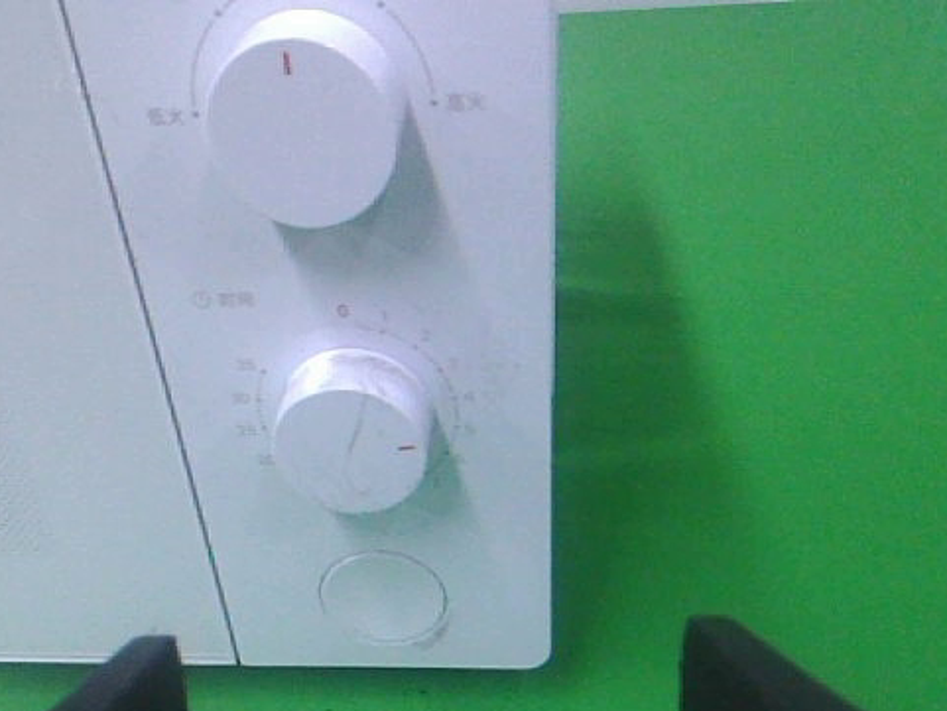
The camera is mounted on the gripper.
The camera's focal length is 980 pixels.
the round door button est. width ... 0.035 m
lens-to-round door button distance ... 0.274 m
